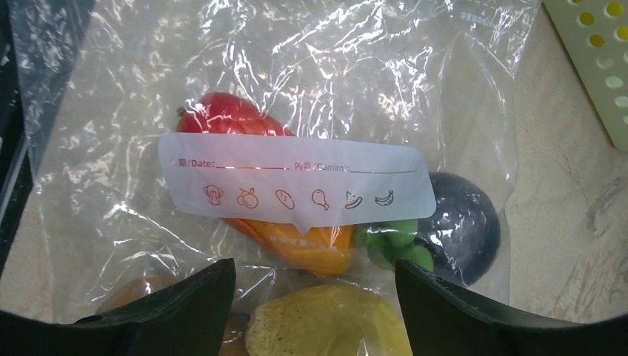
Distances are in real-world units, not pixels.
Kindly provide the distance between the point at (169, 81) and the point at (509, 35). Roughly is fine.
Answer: 0.21m
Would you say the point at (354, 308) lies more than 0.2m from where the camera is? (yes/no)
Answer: no
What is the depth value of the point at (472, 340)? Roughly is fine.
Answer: 0.07m
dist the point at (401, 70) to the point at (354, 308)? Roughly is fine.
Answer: 0.14m
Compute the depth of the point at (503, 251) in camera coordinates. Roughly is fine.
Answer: 0.23m
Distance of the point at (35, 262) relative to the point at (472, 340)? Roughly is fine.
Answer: 0.21m
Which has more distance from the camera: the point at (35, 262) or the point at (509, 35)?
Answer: the point at (509, 35)
